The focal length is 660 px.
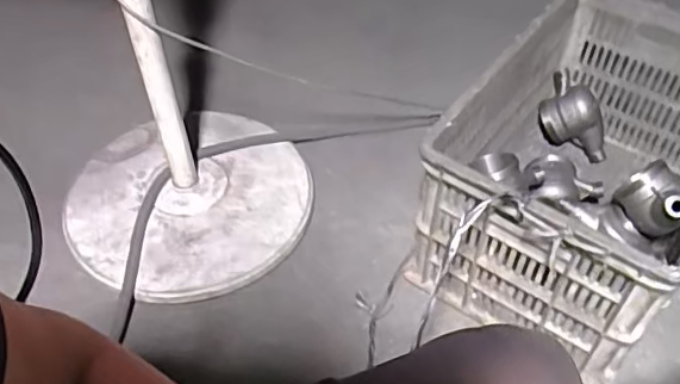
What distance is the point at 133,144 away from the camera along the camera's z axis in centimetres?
108.2

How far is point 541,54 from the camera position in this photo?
0.988 meters

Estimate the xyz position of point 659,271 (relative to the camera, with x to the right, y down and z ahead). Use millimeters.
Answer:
(314, 78, 655)

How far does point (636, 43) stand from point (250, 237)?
0.645 m

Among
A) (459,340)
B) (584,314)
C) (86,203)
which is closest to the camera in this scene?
(459,340)

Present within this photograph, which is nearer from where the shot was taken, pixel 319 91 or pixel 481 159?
pixel 481 159

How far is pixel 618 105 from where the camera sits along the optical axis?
3.570 feet

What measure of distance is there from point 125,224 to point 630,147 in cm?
82.1

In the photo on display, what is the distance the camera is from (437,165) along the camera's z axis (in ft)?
2.525

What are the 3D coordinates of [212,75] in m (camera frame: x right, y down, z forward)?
(-0.222, -0.201, 1.155)

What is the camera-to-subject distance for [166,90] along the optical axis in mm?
914

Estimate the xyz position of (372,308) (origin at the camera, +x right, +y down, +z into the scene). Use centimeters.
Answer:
(4.4, 16.1, 91.7)

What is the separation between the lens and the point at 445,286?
92.3cm

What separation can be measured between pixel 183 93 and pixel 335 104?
1.377 ft

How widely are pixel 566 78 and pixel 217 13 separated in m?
0.819

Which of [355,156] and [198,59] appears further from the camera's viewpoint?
[198,59]

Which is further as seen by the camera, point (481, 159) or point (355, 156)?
point (355, 156)

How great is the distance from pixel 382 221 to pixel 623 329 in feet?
1.269

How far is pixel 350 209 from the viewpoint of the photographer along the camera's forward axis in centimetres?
104.2

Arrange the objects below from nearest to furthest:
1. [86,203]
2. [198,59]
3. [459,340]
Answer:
[459,340], [86,203], [198,59]

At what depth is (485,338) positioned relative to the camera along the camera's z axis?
0.417m

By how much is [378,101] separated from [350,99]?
4.7cm

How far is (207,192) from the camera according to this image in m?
1.020
